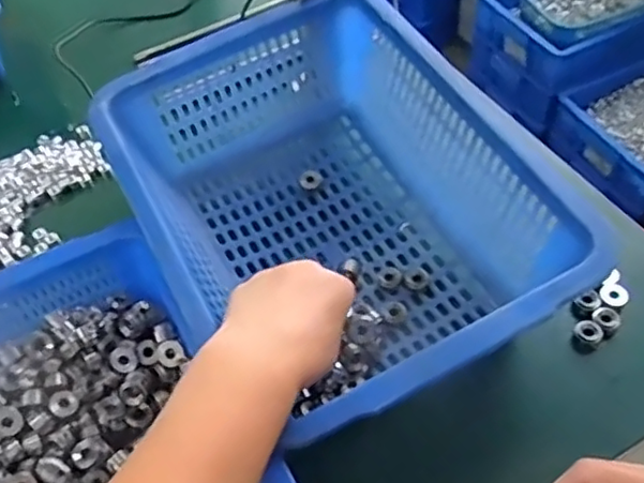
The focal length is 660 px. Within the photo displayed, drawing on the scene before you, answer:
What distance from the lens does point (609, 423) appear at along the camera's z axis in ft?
1.58

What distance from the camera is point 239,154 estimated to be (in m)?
0.64

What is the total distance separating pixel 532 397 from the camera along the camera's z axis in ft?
1.64

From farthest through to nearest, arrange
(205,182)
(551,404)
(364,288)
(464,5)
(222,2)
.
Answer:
(464,5), (222,2), (205,182), (364,288), (551,404)

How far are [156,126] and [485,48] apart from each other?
1311mm

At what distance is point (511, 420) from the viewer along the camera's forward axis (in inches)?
19.56

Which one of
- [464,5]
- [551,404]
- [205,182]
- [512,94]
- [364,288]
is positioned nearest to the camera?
[551,404]

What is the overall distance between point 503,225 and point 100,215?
393 millimetres

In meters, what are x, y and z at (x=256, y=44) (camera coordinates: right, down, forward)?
(-0.059, -0.174, 0.594)

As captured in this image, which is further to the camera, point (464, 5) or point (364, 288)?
point (464, 5)

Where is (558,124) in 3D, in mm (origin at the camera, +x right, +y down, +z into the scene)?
(545, -267, 1561)

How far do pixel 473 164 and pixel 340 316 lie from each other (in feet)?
0.63

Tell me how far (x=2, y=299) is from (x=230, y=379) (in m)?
0.25

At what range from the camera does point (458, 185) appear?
1.801 ft

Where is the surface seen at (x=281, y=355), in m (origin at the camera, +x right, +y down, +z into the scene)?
(-0.023, 0.063, 0.361)

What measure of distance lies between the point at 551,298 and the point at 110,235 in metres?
0.32

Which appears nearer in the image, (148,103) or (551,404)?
(551,404)

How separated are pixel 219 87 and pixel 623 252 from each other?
0.39 meters

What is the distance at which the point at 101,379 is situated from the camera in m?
0.47

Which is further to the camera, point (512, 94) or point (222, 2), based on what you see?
point (512, 94)

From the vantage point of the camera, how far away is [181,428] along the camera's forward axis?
32.2 centimetres

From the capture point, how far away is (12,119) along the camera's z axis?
75.1 centimetres

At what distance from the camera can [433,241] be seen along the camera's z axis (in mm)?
573
